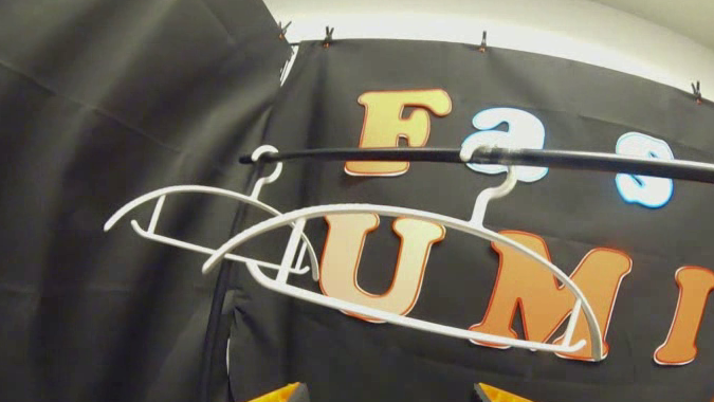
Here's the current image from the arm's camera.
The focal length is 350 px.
the point at x=263, y=91 camera depth = 99cm
nearer to lens (the point at x=376, y=237 / the point at x=488, y=316) = the point at x=488, y=316
range to the point at x=189, y=378 = 65cm
